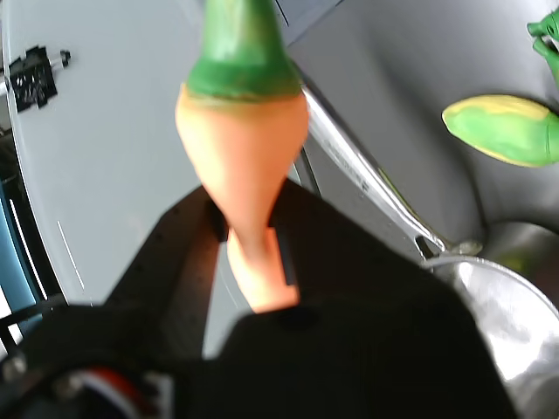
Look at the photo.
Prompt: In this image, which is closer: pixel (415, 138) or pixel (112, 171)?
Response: Pixel (415, 138)

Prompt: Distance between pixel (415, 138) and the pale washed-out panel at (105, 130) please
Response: 423 mm

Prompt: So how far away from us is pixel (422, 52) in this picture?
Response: 293 mm

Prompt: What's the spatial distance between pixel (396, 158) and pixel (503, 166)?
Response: 133 mm

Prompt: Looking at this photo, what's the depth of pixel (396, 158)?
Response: 381 mm

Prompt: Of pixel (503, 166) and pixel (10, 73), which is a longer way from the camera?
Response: Pixel (10, 73)

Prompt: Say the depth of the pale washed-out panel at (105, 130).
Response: 506 mm

